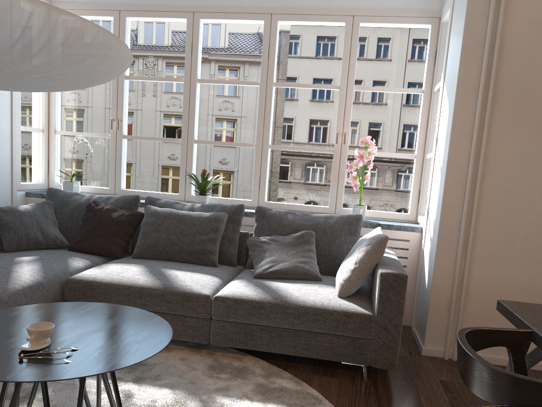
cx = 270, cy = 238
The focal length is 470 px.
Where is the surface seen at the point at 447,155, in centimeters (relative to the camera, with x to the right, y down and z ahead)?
(113, -53, 300)

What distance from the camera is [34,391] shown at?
1990mm

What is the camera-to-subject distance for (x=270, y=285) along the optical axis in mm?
2969

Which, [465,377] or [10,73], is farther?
[10,73]

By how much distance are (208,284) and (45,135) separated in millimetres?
2581

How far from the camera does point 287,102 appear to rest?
5841 cm

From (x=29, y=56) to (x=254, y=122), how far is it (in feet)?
193

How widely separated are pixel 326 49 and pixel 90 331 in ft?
195

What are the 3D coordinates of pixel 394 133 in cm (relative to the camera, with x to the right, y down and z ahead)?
(1442, -1223, 5460)

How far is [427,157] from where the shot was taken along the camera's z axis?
3.77m

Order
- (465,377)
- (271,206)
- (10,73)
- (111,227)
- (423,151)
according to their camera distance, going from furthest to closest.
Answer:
(271,206) > (423,151) > (111,227) > (10,73) > (465,377)

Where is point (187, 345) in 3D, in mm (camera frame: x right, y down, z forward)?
(-536, 685, 3012)

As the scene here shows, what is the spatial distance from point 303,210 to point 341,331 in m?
1.67

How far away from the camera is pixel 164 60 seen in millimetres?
59771

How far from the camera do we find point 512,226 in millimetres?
2982

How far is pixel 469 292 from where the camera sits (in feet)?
10.1

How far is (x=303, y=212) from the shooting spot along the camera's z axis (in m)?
4.16

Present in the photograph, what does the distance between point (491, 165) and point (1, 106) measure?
3.76 metres

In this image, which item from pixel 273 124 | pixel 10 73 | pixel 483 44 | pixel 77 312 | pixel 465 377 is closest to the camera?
pixel 465 377

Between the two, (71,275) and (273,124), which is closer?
(71,275)

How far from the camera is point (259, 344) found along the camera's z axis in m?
2.75

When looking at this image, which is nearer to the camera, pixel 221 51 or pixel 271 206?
pixel 271 206

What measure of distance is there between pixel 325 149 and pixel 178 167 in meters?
59.2
